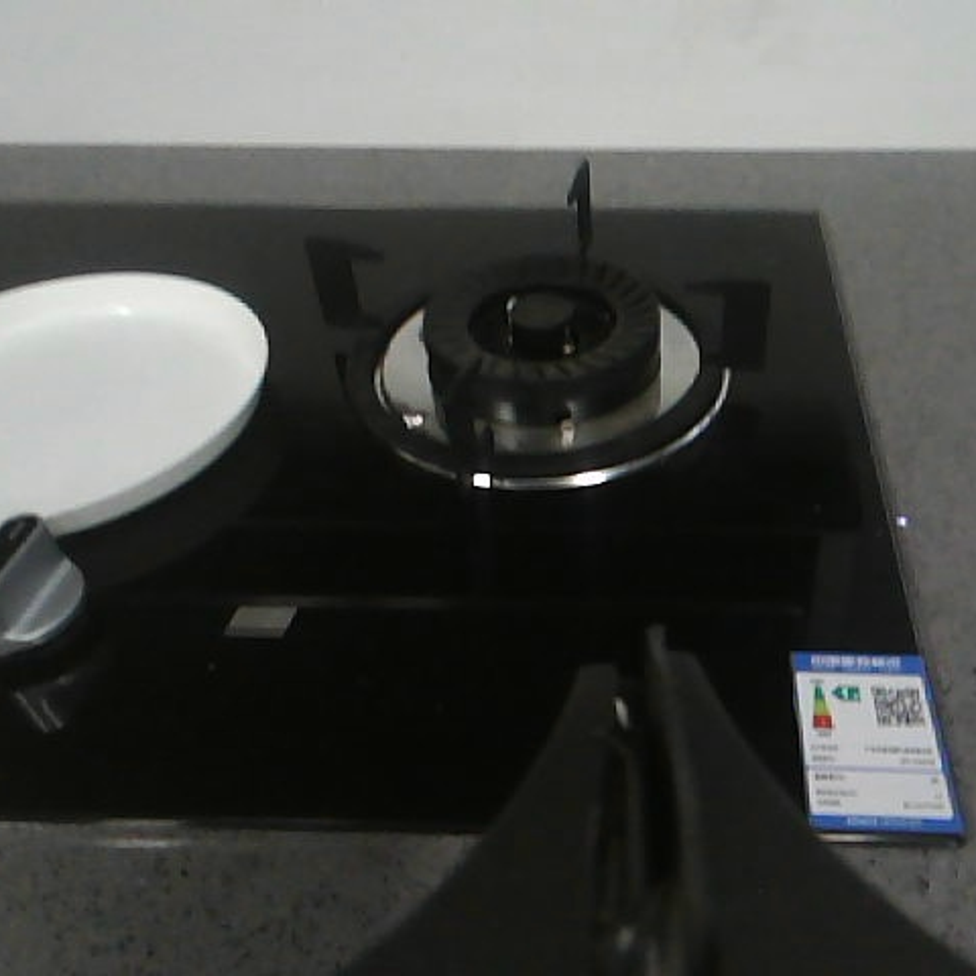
To face the blue label head-on, the hand should translate 3.0 in right and 5.1 in down.
For the fingertips to be even with the blue label, the arm must advance 7.0 in.
